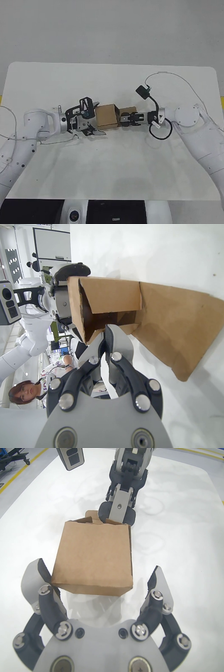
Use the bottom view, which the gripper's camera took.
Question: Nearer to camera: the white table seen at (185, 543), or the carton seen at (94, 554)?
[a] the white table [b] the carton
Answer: [b]

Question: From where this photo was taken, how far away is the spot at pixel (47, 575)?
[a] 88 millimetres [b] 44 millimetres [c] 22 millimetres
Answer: [a]

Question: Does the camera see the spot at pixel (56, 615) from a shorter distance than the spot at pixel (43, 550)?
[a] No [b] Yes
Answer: [b]

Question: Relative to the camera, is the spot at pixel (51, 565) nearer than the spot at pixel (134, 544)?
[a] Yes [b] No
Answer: [a]

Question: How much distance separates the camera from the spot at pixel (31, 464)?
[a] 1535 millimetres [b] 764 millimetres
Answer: [a]

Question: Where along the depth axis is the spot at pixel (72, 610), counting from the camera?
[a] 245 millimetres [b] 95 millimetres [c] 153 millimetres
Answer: [c]

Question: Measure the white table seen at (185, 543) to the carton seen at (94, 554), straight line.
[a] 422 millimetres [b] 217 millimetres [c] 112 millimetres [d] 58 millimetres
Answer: [b]

